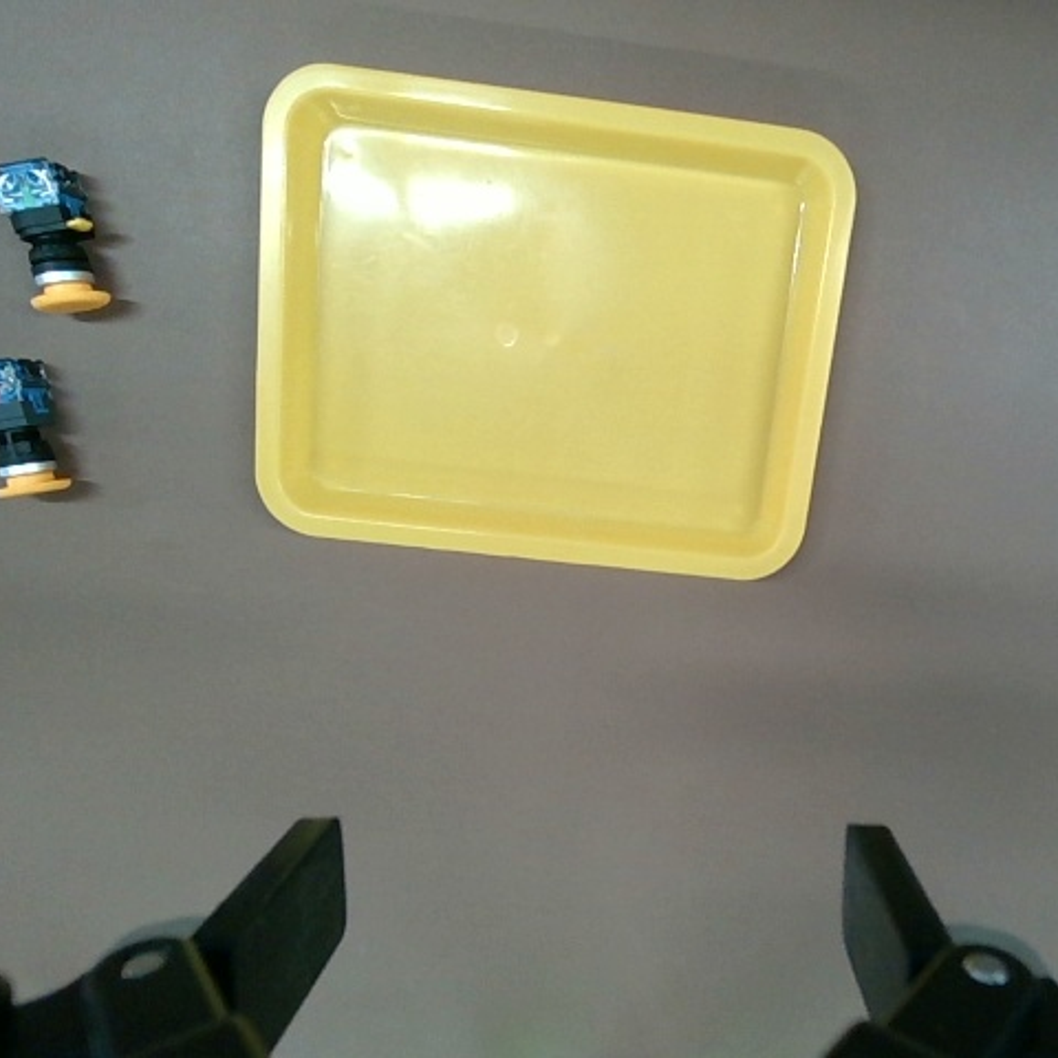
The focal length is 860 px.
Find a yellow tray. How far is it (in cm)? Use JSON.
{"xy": [543, 331], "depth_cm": 52.2}
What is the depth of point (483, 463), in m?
0.537
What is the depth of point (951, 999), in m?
0.100
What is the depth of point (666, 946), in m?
0.612
